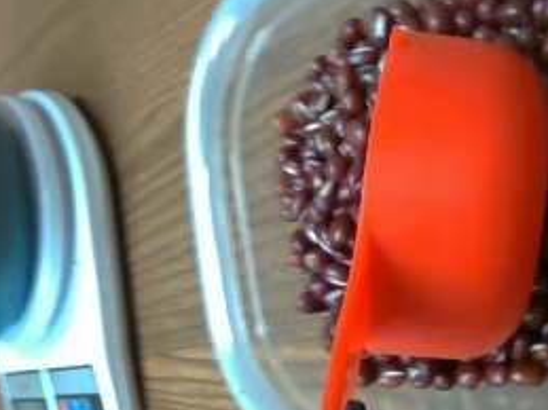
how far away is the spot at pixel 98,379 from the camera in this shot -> I'd estimate 0.350 meters.
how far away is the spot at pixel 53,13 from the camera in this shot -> I'd estimate 0.441 meters.
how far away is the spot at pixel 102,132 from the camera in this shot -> I'd estimate 0.390 meters.
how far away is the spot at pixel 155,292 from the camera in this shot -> I'd estimate 0.346 meters.
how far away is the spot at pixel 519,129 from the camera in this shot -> I'd estimate 0.107 meters.
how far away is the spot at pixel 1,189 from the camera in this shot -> I'd estimate 0.339 meters.
